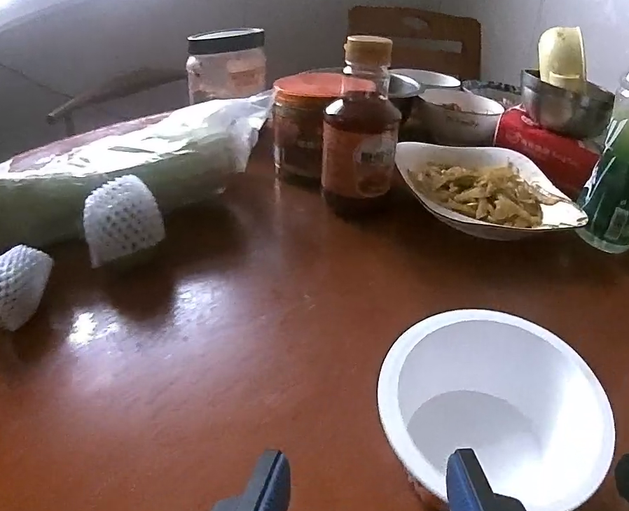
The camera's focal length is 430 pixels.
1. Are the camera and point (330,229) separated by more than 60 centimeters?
no
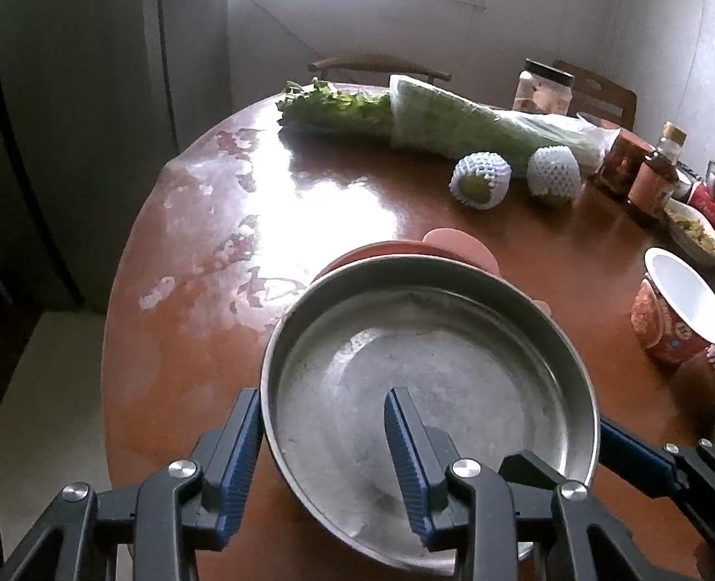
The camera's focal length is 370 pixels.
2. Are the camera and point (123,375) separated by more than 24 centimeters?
no
